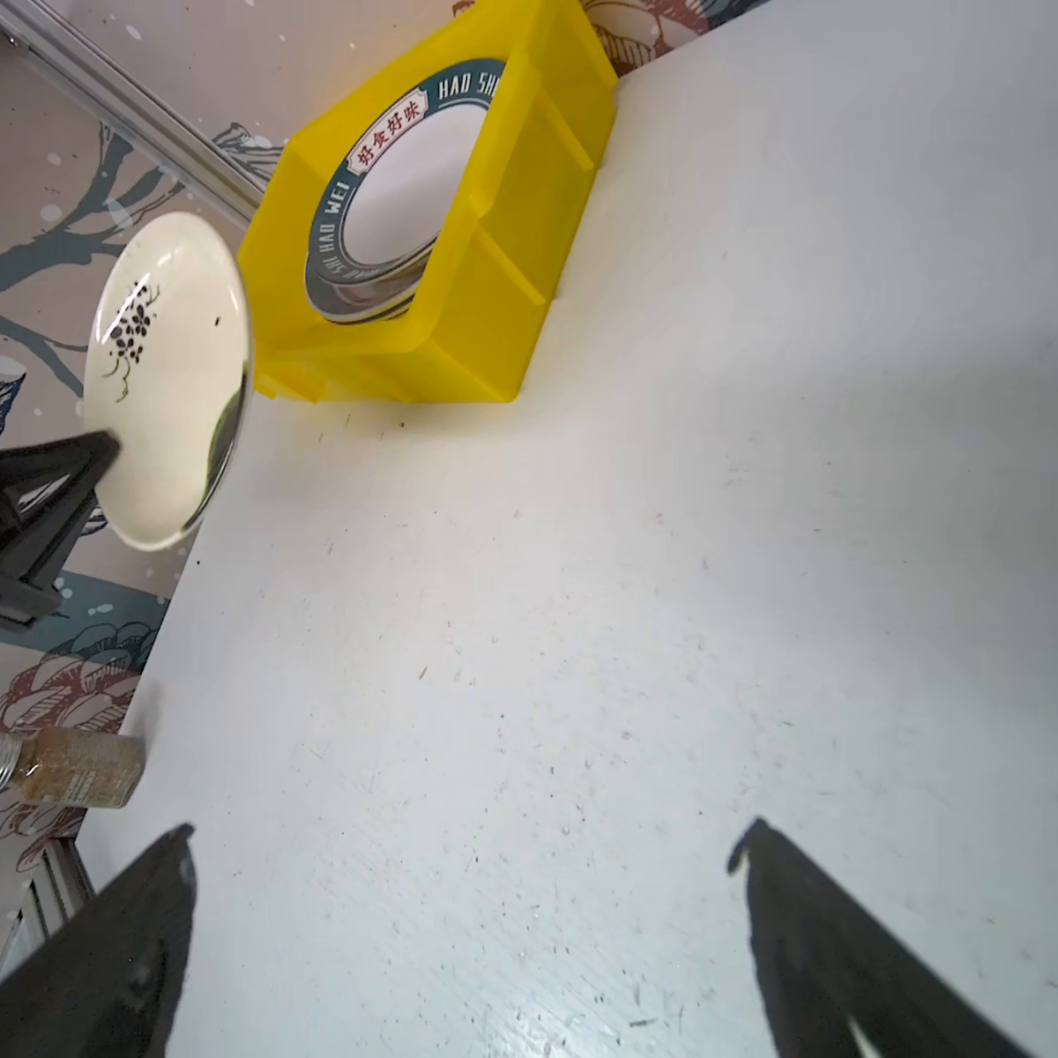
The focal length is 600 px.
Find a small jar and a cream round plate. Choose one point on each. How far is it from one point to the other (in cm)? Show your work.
Small jar: pixel (65, 765), depth ~ 52.4 cm
Cream round plate: pixel (171, 324), depth ~ 32.8 cm
Difference across the image ~ 36.1 cm
Depth difference = 52.4 - 32.8 = 19.6 cm
Total distance = sqrt(difference across the image**2 + depth difference**2) = sqrt(36.1**2 + 19.6**2) = 41.1 cm
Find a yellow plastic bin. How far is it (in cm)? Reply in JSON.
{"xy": [430, 332], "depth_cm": 31.9}
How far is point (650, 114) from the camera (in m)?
0.393
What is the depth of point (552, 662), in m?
0.301
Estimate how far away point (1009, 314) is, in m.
0.218
